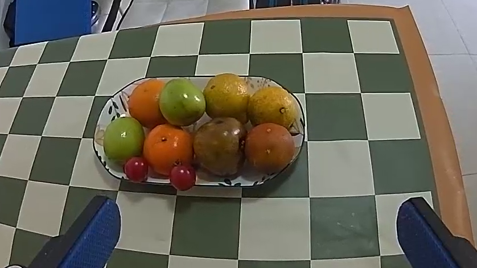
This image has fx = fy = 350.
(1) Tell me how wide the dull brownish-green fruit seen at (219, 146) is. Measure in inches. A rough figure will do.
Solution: 2 in
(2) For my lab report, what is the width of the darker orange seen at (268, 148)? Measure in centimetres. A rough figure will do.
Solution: 6 cm
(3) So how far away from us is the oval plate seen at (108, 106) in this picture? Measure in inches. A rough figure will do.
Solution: 18 in
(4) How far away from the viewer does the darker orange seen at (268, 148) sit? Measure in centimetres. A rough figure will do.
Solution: 37 cm
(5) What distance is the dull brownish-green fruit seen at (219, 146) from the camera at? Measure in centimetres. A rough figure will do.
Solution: 37 cm
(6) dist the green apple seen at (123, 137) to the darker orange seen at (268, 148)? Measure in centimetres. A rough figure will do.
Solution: 17 cm
